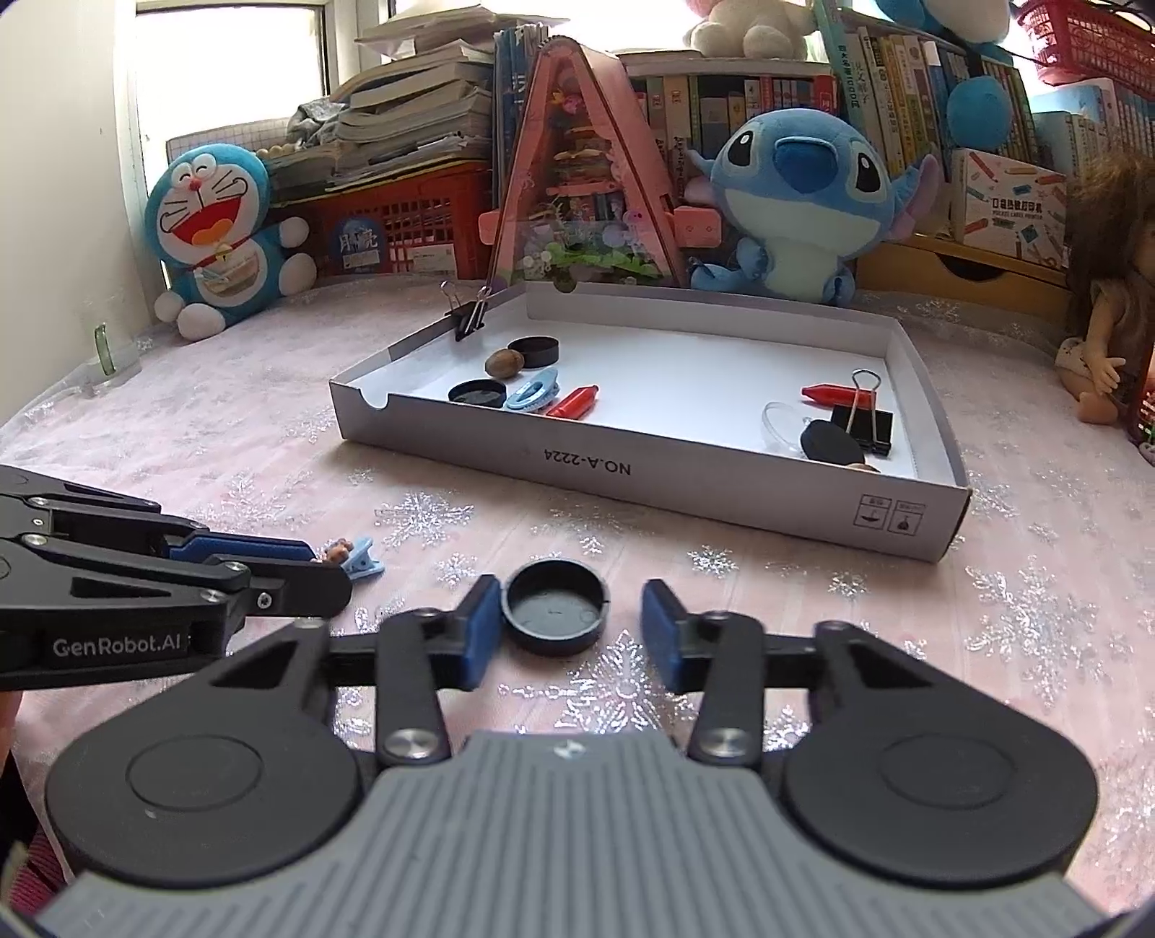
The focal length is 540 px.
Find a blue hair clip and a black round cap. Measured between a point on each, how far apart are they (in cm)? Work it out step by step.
Blue hair clip: at (539, 389), depth ~ 29.5 cm
Black round cap: at (555, 604), depth ~ 15.7 cm
Difference in the image plane ~ 8.3 cm
Depth difference = 29.5 - 15.7 = 13.8 cm
Straight-line distance = sqrt(difference in the image plane**2 + depth difference**2) = sqrt(8.3**2 + 13.8**2) = 16.1 cm
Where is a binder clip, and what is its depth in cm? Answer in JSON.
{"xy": [872, 425], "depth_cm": 24.2}
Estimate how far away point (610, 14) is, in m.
0.529
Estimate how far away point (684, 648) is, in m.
0.094
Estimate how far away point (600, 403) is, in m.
0.299
